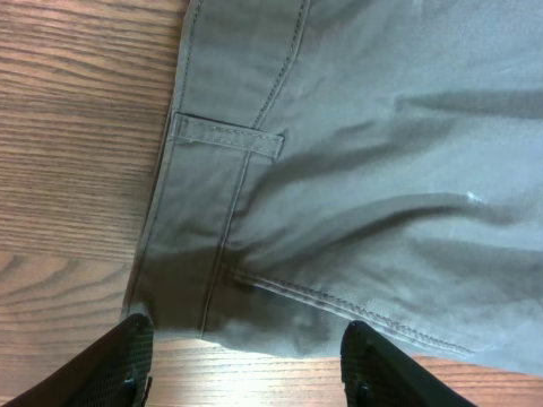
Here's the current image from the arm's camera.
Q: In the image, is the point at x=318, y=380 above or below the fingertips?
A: Below
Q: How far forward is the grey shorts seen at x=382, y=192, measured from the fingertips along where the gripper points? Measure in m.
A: ~0.104 m
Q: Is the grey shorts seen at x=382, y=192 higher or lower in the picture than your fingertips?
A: Higher
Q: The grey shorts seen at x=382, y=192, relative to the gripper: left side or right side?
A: Right
